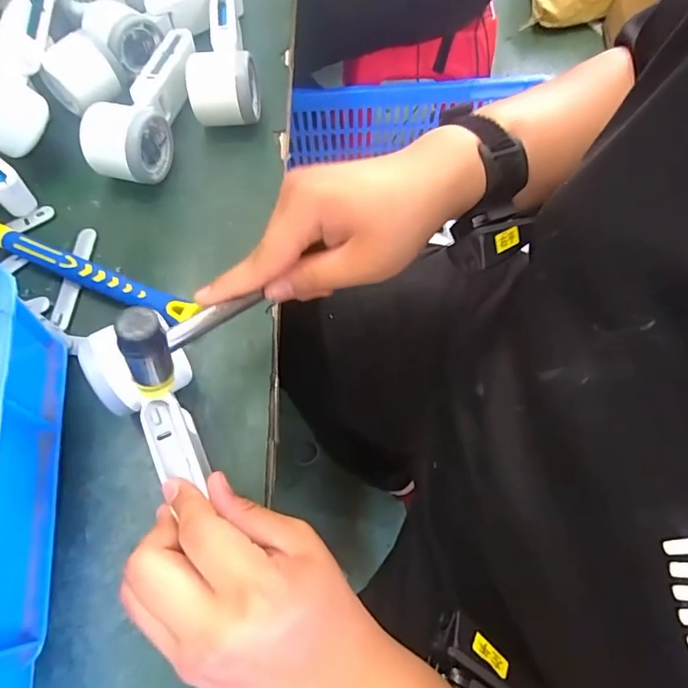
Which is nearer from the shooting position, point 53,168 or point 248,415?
point 248,415

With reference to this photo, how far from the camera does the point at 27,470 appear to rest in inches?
12.34

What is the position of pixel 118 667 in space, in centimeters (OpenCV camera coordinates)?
(-13.0, 18.7, 28.5)

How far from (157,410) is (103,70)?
33.2 cm

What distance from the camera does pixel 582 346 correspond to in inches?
10.92

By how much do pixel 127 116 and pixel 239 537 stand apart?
1.142 feet

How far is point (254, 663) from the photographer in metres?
0.230

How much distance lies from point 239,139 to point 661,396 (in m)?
0.398

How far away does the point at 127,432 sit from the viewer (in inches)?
13.43

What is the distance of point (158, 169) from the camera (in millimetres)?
425

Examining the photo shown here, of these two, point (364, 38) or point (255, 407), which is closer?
point (255, 407)

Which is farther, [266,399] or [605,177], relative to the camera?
[266,399]

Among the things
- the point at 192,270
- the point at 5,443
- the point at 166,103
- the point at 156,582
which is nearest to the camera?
the point at 156,582

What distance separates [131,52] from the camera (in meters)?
0.469

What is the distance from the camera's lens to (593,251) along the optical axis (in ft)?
0.882

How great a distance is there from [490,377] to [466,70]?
0.876 m

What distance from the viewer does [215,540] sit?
9.48 inches

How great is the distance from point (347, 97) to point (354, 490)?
2.613 ft

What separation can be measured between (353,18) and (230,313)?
830mm

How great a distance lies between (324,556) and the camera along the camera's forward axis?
270 mm

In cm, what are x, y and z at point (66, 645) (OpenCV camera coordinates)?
(-16.5, 17.8, 29.1)

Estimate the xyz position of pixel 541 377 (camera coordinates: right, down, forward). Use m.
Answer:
(0.121, 0.020, 0.300)

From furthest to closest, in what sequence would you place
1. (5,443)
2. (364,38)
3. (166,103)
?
(364,38)
(166,103)
(5,443)
